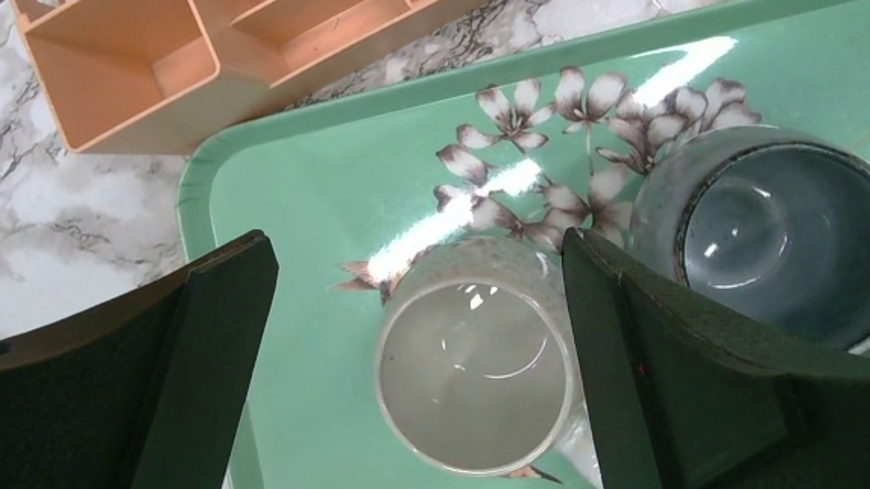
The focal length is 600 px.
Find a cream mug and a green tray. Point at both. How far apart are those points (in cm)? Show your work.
Cream mug: at (479, 381), depth ≈ 30.3 cm
Green tray: at (357, 182), depth ≈ 32.7 cm
Difference in the image plane ≈ 12.0 cm
Depth difference = 32.7 − 30.3 = 2.4 cm
Straight-line distance = √(difference in the image plane² + depth difference²) = √(12.0² + 2.4²) = 12.2 cm
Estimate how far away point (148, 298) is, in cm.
9.7
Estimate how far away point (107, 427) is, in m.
0.076
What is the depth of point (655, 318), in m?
0.088
